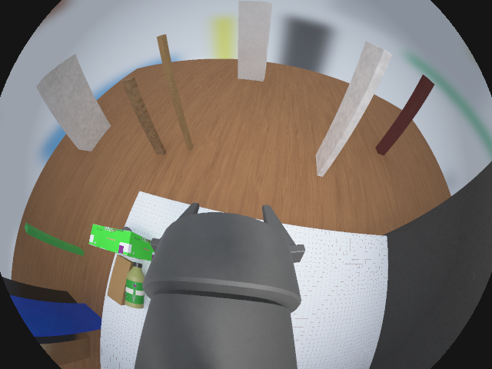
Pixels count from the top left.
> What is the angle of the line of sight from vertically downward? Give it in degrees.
roughly 30°
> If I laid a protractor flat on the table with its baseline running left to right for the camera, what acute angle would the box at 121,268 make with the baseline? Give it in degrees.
roughly 78°
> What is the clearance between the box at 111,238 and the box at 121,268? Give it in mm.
roughly 14 mm
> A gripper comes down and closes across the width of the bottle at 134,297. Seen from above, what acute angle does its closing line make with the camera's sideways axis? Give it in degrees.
roughly 2°
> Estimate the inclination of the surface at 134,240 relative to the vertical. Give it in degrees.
roughly 0°
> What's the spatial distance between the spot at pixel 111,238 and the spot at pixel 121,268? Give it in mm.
roughly 216 mm
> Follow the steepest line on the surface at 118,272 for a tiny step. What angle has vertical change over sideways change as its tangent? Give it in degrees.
roughly 0°
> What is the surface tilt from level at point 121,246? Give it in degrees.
roughly 0°
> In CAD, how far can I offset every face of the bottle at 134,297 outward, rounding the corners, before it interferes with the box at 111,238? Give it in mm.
roughly 13 mm
